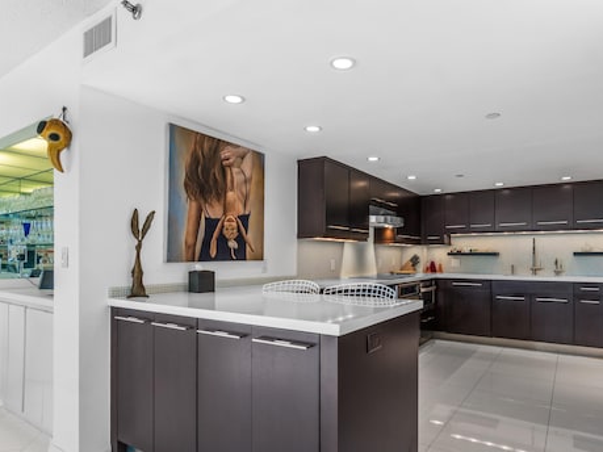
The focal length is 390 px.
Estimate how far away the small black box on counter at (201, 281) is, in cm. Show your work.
Edges: (187, 281), (215, 281)
Actual span ~ 19.3 cm
Span in the image = 215 - 187 = 28 px
Depth = focal length * actual span / span in the image = 390 * 19.3 / 28 = 268.8 cm
